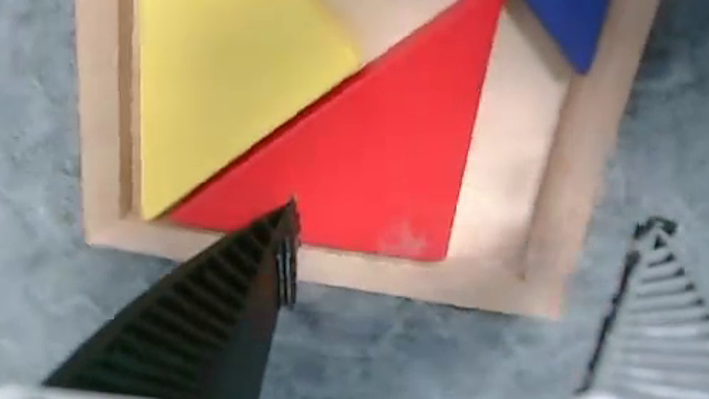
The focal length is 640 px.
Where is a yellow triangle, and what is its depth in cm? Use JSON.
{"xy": [241, 46], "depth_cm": 14.6}
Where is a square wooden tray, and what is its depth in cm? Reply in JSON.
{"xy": [534, 177], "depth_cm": 15.6}
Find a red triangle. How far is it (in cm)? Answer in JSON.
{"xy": [371, 160], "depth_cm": 15.5}
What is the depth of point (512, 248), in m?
0.164
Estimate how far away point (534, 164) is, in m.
0.154
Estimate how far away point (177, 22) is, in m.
0.146
